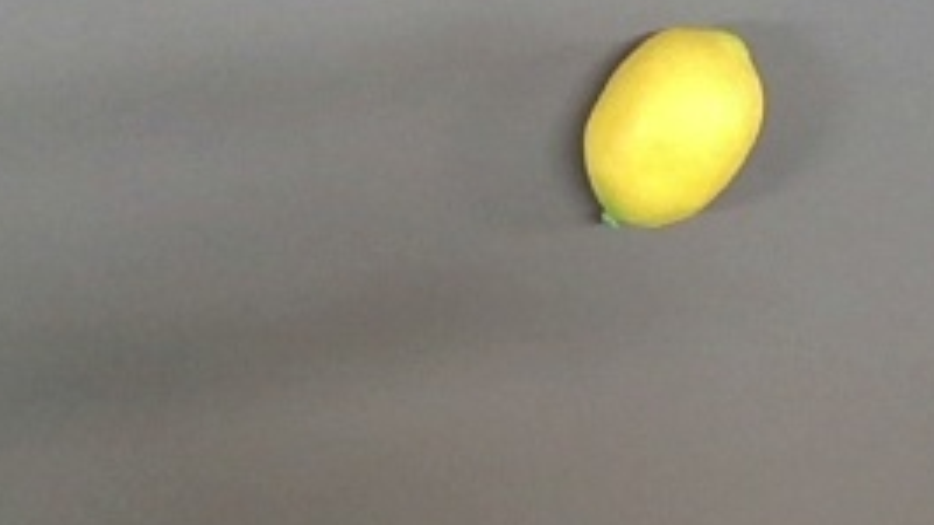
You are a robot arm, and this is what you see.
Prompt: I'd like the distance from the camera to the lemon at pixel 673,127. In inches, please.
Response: Depth: 20.6 inches.

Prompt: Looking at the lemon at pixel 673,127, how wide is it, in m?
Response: 0.069 meters wide.

